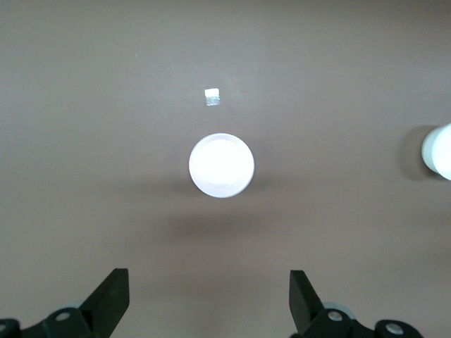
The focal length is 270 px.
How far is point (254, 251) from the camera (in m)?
0.591
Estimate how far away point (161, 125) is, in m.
0.533
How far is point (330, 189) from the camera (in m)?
0.572
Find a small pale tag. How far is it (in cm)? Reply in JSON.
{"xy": [211, 96], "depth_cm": 52.7}
